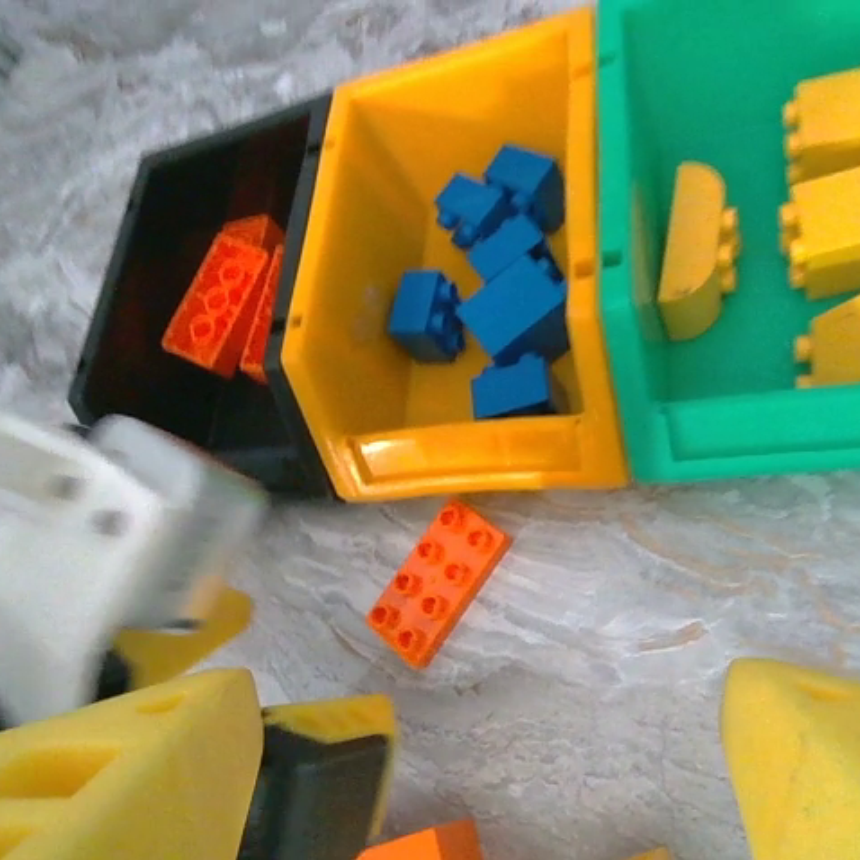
Suppose the yellow brick seen at (x=859, y=223) and the larger blue brick seen at (x=513, y=315) swapped spots. In the image, which side of the yellow brick seen at (x=859, y=223) would the larger blue brick seen at (x=513, y=315) then be on: left or right?
A) right
B) left

A) right

Facing the camera, which way do I nudge the yellow brick seen at (x=859, y=223) so it gets nearer the small blue brick seen at (x=427, y=328), my right or left?
A) left
B) right

B) right

